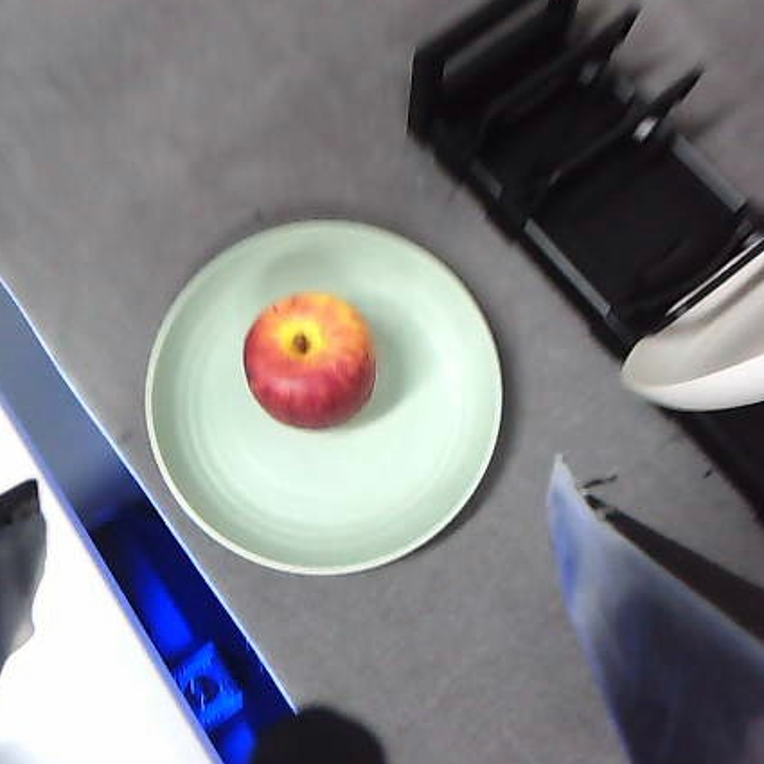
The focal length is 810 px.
<question>How wide does the hand have to open to take the apple?
Options: 68 mm | 186 mm | 113 mm</question>
<answer>68 mm</answer>
<question>What's the actual width across the green plate?
Options: 929 mm | 199 mm | 430 mm | 92 mm</question>
<answer>199 mm</answer>
<question>Estimate how far the apple at column 311, row 365 lies from the green plate at column 338, row 500 in the physical scene.
Options: 51 mm | 161 mm | 90 mm</question>
<answer>90 mm</answer>
